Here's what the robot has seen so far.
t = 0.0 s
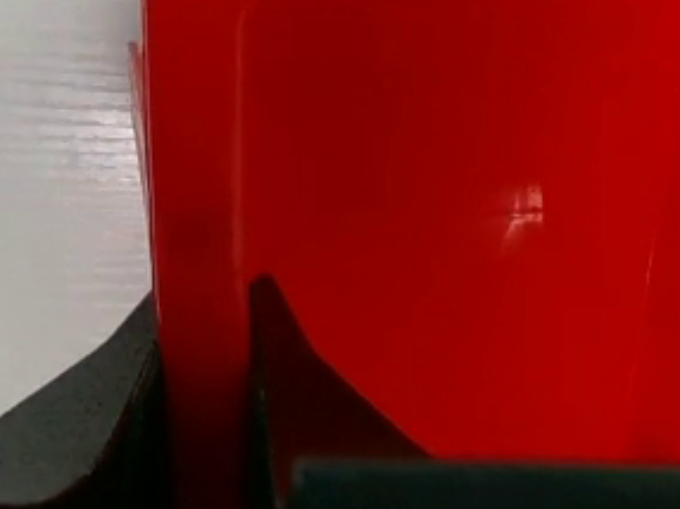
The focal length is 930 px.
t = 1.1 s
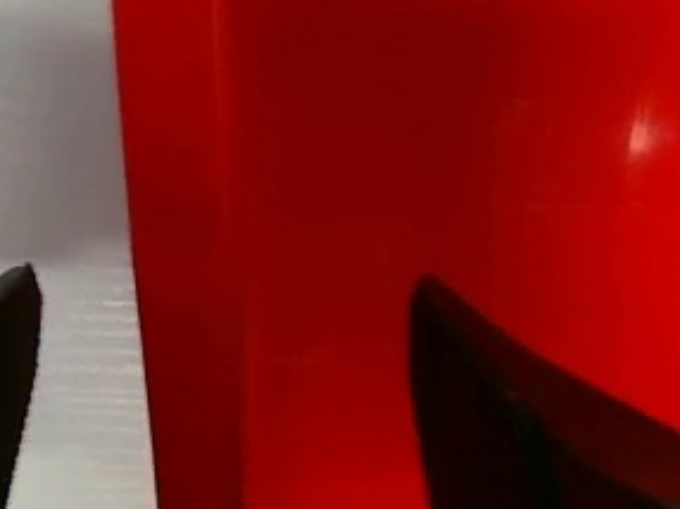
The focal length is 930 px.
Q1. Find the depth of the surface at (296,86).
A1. 16.3 centimetres.

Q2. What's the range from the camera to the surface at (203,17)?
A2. 8.6 centimetres.

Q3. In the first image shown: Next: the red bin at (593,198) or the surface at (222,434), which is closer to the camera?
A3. The surface at (222,434).

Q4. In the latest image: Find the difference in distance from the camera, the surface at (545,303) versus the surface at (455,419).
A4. 7.5 centimetres.

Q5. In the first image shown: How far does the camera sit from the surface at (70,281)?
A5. 21.8 centimetres.

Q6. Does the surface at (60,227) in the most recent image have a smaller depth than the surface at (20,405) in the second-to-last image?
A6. No.

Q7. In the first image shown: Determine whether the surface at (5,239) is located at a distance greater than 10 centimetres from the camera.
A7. Yes.

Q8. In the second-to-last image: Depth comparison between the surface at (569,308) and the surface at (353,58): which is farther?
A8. The surface at (569,308).

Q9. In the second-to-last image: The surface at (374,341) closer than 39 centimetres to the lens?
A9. Yes.

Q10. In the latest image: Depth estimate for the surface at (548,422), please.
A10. 9.0 centimetres.

